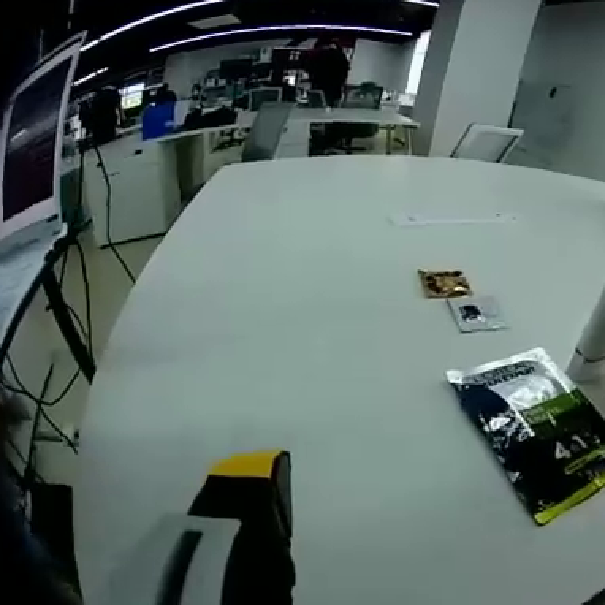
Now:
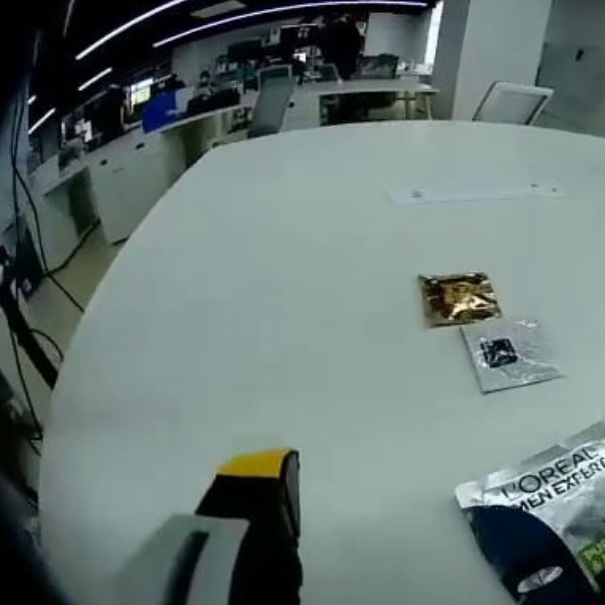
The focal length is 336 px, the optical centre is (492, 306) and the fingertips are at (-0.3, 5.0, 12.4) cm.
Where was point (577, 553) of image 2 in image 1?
[518, 412]
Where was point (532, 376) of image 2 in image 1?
[493, 325]
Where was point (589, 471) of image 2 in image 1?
[525, 372]
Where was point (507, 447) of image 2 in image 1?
[476, 358]
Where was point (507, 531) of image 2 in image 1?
[477, 397]
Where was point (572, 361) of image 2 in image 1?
[517, 320]
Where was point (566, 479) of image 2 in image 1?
[511, 374]
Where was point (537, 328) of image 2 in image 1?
[494, 301]
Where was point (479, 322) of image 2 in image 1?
[458, 297]
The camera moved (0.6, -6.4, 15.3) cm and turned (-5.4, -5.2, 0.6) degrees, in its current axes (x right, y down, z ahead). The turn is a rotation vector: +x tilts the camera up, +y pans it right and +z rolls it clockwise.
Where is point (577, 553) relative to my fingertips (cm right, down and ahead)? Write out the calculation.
In image 1: (518, 412)
Lens distortion: too large to triangulate
Depth ≈ 13.7 cm
Right of the camera ≈ 4.5 cm
Down from the camera ≈ 13.0 cm
From the fingertips = (right, down, depth) - fingertips = (4.5, 13.0, 13.7) - (-0.3, 5.0, 12.4) = (4.8, 8.0, 1.3) cm
Between the fingers? no
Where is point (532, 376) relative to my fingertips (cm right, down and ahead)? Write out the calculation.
In image 1: (493, 325)
Lens distortion: small
With the camera's turn undone = (493, 325) rotated by (5.4, 5.2, -0.6) degrees = (524, 293)
Parallax in y = 293 - 376 = -83 px
Pixels from centre = 293 - 306 = -13 px
Depth = (focal length * move down - pixels from centre * move ahead) / parallax = (336 * (-6.4) - (-13) * 15.3) / (-83) = (-2150.4 - (-198.9)) / (-83) = -1951.5 / (-83) = 23.5 cm
Right of the camera = (x - centre x) * depth / focal length = (532 - 492) * 23.5 / 336 = 2.8 cm
Down from the camera = (y - centre y) * depth / focal length = (376 - 306) * 23.5 / 336 = 4.9 cm
From the fingertips = (right, down, depth) - fingertips = (2.8, 4.9, 23.5) - (-0.3, 5.0, 12.4) = (3.1, -0.1, 11.1) cm
Between the fingers? no
